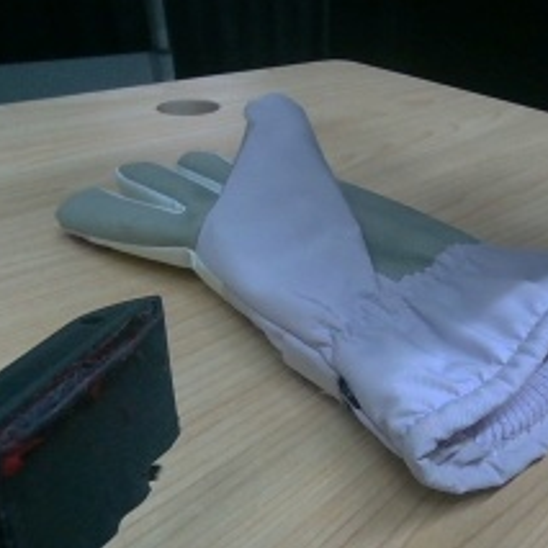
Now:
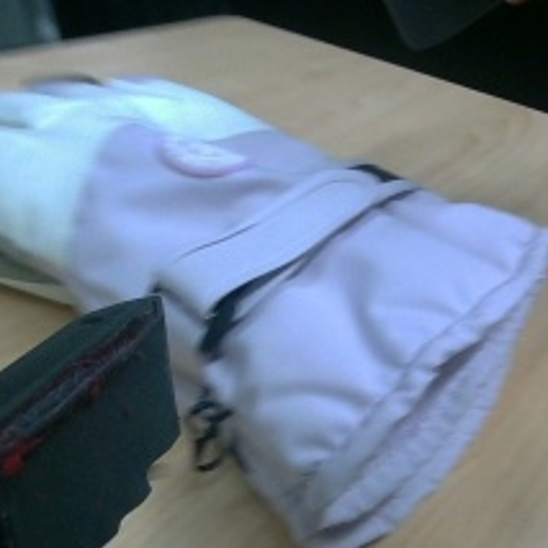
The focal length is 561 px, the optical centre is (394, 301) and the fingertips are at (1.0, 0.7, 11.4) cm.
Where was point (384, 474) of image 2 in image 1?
[493, 434]
